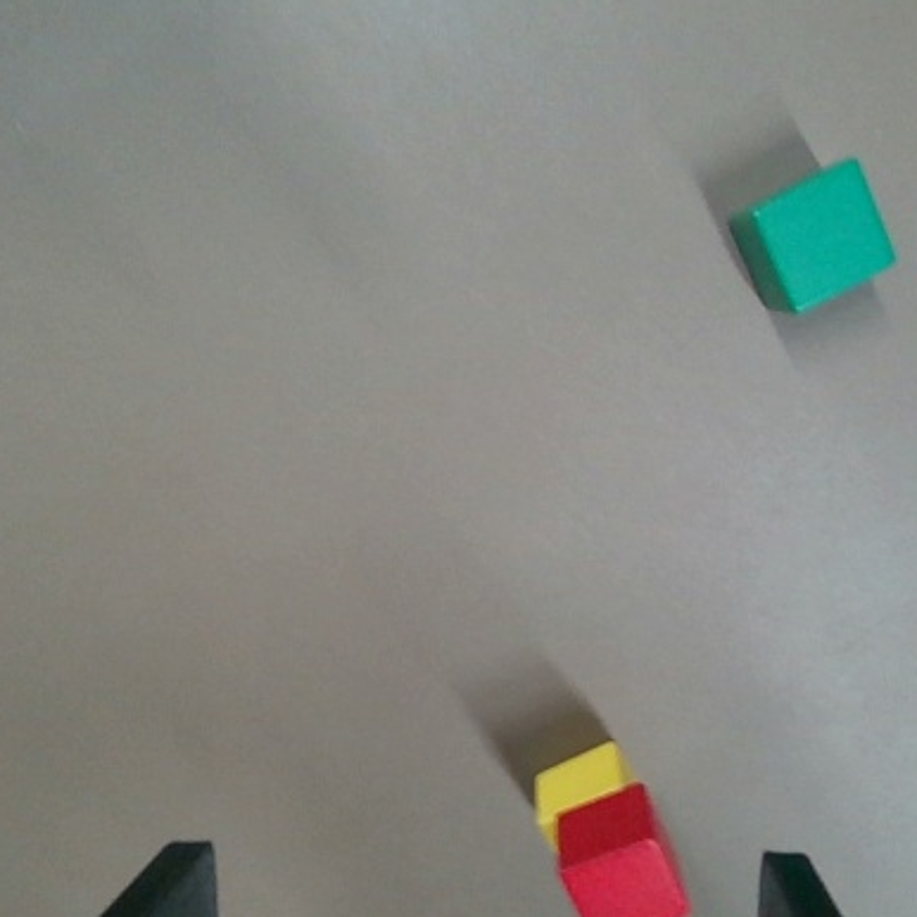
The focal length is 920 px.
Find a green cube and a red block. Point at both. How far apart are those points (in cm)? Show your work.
Green cube: pixel (811, 241), depth ≈ 40.1 cm
Red block: pixel (621, 875), depth ≈ 43.0 cm
Offset across the image ≈ 29.8 cm
Depth offset = 43.0 − 40.1 = 2.9 cm
Distance = √(offset across the image² + depth offset²) = √(29.8² + 2.9²) = 29.9 cm
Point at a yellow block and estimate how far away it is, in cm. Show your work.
Pixel: (599, 773)
Edge pixels: (537, 819), (618, 749)
Size in pixels = √((618 − 537)² + (819 − 749)²) = 107 px
Physical size ≈ 5.9 cm
Distance = focal length × physical size ÷ size in pixels = 920 × 5.9 ÷ 107 = 50.7 cm
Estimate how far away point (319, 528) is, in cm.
48.0
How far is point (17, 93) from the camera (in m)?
0.42
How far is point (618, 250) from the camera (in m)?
0.44
